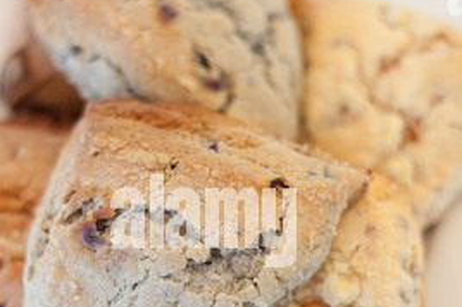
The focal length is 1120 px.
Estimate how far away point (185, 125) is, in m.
0.339
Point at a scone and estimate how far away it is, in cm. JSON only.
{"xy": [140, 249], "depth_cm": 31.6}
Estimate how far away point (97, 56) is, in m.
0.353
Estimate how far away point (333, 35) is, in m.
0.390
